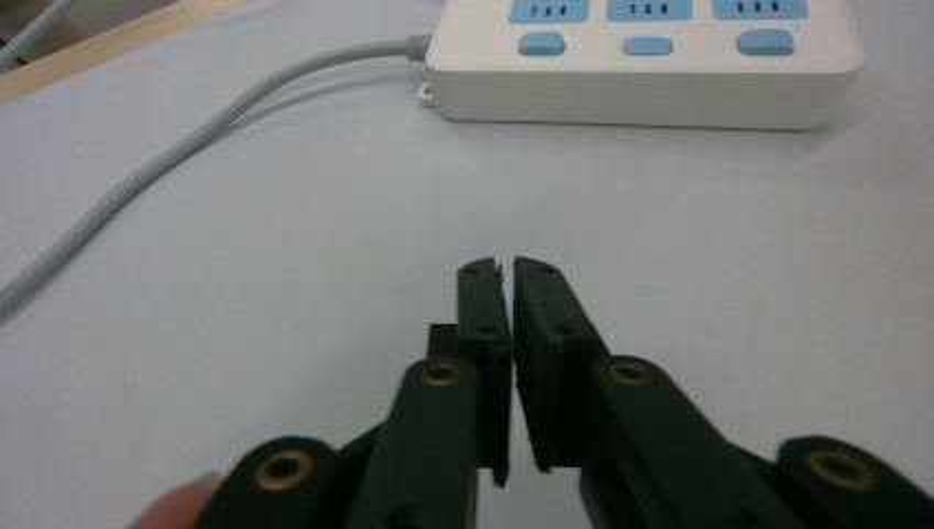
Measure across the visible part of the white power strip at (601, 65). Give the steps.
Real size ≈ 16.2 cm
Opposite edges: (428, 65), (860, 65)
Apparent size = 860 - 428 = 432 px
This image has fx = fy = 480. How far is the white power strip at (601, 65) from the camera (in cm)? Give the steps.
Distance = focal length * real size / apparent size = 480 * 16.2 / 432 = 18.0 cm
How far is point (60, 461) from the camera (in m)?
0.162
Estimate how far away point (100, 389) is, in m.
0.175
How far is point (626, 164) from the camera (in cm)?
20.0
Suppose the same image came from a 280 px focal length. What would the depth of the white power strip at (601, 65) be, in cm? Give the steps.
Distance = focal length * real size / apparent size = 280 * 16.2 / 432 = 10.5 cm
